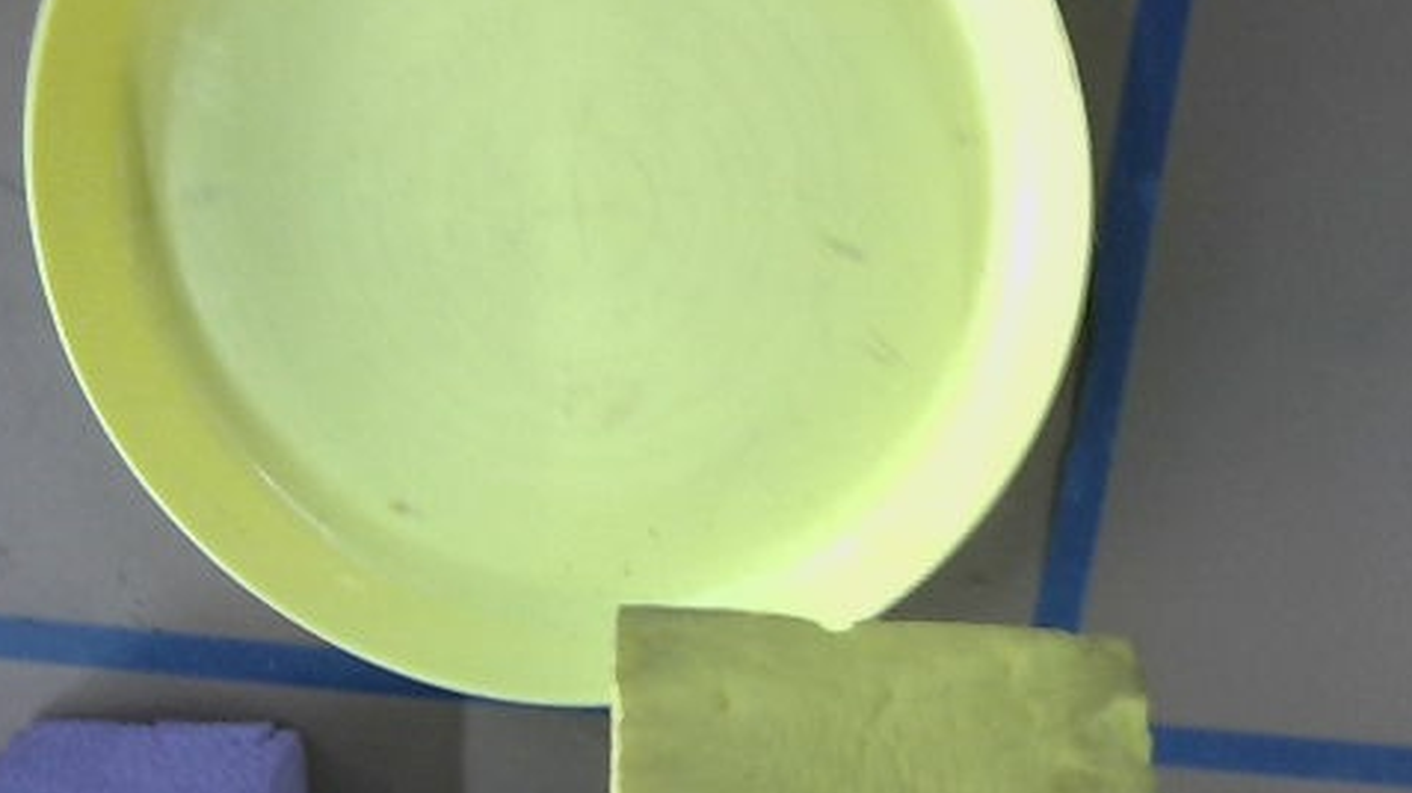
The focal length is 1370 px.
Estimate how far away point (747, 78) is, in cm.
24.8
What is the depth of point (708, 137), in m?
0.252
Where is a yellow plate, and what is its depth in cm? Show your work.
Position in the image: (560, 161)
Endpoints: (28, 181), (1090, 181)
Apparent size = 1090 − 28 = 1062 px
True size ≈ 18.4 cm
Depth = focal length × true size ÷ apparent size = 1370 × 18.4 ÷ 1062 = 23.7 cm
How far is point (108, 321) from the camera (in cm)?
24.9
